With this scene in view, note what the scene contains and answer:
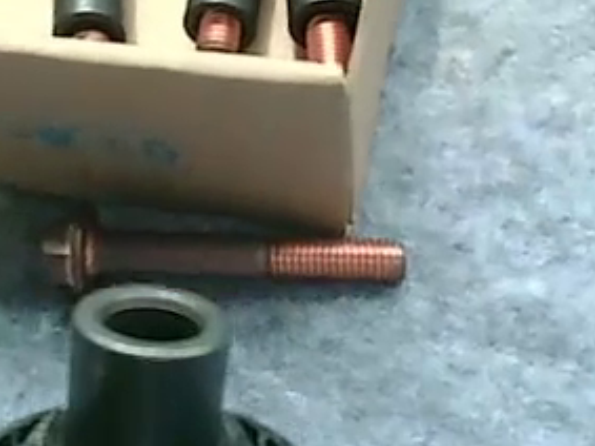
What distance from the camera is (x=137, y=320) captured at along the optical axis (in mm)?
112

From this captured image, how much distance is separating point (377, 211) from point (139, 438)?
0.377ft

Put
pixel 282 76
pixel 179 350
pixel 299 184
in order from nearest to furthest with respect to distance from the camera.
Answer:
1. pixel 179 350
2. pixel 282 76
3. pixel 299 184

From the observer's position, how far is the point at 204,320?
109 mm

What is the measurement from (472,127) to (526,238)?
0.030m

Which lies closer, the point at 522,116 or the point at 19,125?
the point at 19,125

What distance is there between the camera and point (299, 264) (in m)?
0.195

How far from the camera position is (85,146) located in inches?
7.65

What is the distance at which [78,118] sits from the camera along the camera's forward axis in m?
0.186

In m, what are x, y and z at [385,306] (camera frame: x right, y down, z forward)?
(0.018, 0.017, 0.197)

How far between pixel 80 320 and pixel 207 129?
81mm

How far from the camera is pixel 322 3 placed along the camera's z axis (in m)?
0.218

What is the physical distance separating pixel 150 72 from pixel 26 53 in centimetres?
2.4

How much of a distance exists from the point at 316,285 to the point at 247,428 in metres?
0.083

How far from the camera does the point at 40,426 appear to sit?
0.114 meters

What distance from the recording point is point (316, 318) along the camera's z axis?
19.6cm

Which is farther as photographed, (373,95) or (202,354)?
(373,95)

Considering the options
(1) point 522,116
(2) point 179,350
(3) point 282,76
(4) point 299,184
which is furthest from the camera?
(1) point 522,116

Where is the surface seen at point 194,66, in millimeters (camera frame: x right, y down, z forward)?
(-18, -28, 166)

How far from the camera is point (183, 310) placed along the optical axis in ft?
0.364

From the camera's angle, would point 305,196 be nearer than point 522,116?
Yes

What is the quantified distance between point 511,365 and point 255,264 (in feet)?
0.176

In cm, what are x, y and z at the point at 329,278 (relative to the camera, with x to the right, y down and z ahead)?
(0.6, 1.2, 19.8)
